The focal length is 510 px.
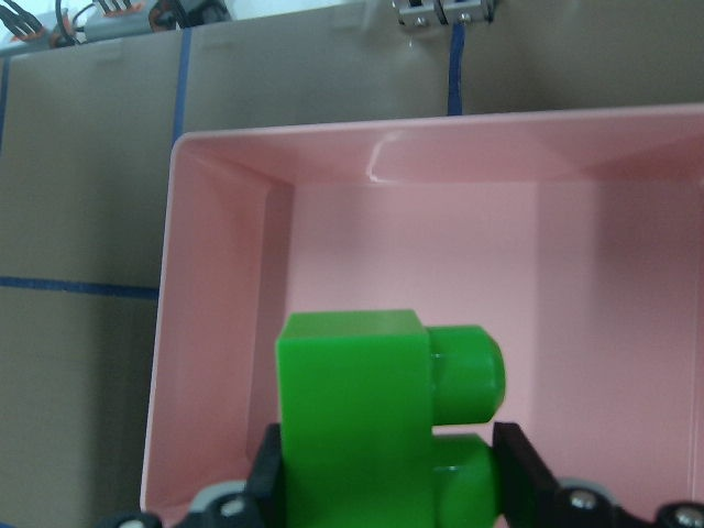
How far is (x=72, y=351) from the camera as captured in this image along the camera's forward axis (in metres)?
0.485

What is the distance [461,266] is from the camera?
35.7cm

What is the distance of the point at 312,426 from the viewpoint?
5.00 inches

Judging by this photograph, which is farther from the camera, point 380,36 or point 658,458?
point 380,36

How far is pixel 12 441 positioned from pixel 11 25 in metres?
0.469

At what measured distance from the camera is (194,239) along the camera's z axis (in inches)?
13.38

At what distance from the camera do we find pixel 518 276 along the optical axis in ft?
1.126

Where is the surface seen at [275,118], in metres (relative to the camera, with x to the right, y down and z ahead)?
(-0.069, -0.119, 0.424)

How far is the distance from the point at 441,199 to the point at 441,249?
0.036 m

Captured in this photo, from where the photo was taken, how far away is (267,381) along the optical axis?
401 millimetres

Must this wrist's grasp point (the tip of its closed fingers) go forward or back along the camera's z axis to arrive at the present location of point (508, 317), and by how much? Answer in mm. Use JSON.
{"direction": "forward", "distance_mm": 184}

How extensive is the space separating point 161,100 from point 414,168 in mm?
267

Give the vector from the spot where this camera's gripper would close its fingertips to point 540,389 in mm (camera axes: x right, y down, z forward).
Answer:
(109, 25, 174)

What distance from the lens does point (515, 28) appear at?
0.359 meters

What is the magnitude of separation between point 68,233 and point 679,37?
0.532m

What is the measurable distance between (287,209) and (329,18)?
6.29 inches

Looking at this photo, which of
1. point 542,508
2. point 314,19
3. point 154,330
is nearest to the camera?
point 542,508

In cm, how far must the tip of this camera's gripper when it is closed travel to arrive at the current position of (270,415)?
25.8

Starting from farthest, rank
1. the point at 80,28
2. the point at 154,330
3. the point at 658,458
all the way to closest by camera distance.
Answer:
the point at 80,28 → the point at 154,330 → the point at 658,458

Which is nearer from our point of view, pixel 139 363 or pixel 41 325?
pixel 139 363

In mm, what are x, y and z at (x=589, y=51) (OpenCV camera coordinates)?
(155, -141, 341)

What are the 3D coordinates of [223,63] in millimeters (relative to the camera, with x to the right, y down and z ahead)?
(-119, -174, 448)

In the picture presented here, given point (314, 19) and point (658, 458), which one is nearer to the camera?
point (658, 458)

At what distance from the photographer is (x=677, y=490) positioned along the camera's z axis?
0.988ft

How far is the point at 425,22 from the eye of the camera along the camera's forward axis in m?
0.372

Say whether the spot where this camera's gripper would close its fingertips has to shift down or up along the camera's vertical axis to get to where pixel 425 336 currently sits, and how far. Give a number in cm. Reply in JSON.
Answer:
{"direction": "up", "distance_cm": 4.1}

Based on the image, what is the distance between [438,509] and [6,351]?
0.543 metres
